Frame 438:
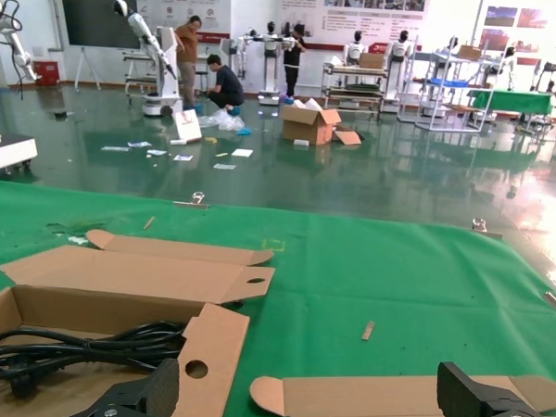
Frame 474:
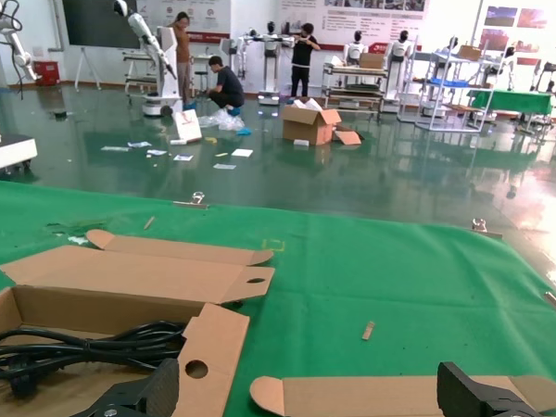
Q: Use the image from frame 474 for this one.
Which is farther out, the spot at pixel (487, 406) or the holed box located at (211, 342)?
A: the holed box located at (211, 342)
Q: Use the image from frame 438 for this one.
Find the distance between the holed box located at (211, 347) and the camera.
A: around 33 centimetres
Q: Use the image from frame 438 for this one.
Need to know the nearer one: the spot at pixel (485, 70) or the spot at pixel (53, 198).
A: the spot at pixel (53, 198)
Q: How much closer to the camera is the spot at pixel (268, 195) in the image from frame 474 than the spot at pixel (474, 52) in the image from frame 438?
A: 153 centimetres
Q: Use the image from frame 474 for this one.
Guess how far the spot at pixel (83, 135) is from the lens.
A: around 394 centimetres
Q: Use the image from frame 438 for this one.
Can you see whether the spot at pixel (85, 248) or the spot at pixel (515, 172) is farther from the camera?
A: the spot at pixel (515, 172)
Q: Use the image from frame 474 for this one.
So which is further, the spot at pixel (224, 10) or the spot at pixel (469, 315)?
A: the spot at pixel (224, 10)
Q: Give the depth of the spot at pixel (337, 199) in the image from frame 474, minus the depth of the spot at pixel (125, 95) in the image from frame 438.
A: -290 centimetres
